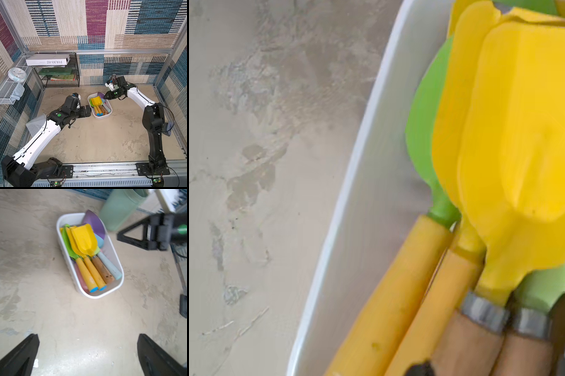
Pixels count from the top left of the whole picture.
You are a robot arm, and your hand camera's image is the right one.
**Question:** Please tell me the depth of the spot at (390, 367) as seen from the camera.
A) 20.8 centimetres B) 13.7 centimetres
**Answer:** A)

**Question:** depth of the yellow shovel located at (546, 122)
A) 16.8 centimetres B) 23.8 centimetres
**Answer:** A)

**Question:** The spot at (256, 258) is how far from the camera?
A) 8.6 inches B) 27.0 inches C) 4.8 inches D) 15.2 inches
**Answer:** D)

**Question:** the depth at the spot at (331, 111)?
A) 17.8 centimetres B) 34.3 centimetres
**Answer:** B)

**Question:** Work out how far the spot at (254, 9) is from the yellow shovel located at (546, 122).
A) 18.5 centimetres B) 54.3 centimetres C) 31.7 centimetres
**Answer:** C)

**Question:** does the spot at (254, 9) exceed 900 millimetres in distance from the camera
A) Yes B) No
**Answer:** B)

